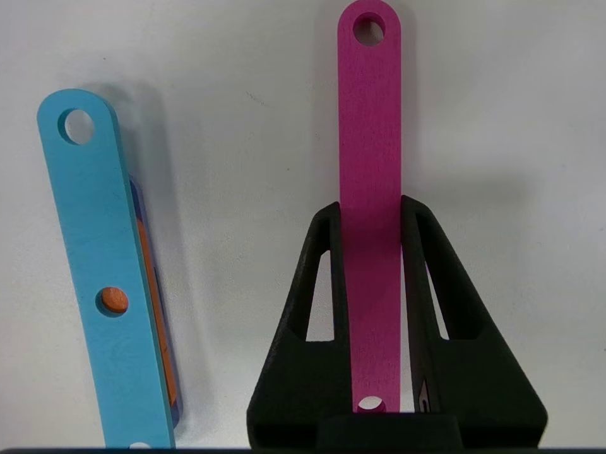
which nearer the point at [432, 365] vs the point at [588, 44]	point at [432, 365]
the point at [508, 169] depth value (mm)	124
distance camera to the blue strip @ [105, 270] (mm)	125
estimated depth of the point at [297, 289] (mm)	101
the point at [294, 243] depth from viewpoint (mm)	131
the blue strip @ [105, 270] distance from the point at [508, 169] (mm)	126
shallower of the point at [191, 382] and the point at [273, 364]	point at [273, 364]
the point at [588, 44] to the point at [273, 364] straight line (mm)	129
